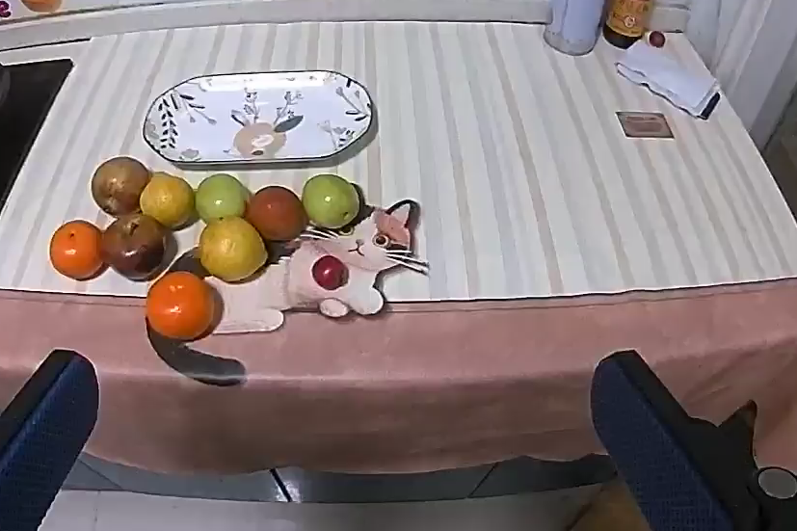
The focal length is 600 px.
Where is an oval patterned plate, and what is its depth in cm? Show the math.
Location: (259, 119)
Opposite edges: (141, 125), (376, 115)
Span in pixels = √((376 - 141)² + (125 - 115)²) = 235 px
Physical span ≈ 28.5 cm
Depth = focal length × physical span / span in pixels = 600 × 28.5 / 235 = 72.8 cm
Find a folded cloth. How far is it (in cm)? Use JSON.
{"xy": [671, 80], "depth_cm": 75.0}
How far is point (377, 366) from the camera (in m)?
0.514
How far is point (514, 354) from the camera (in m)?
0.515
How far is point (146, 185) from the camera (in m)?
0.598
